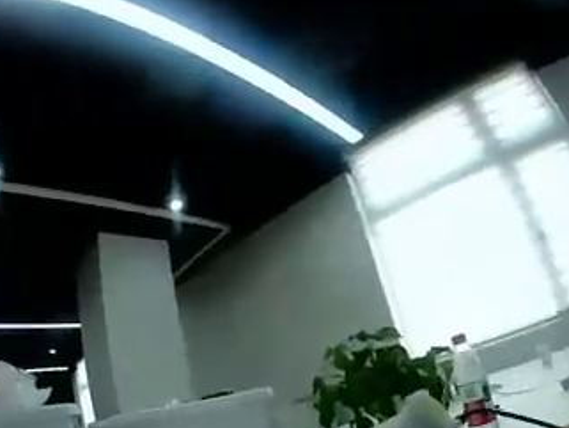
By how much does the camera's distance to the spot at pixel (x=360, y=348) exceed its distance to the potted plant at (x=369, y=377)? I need it in feet. Digits only. 0.5
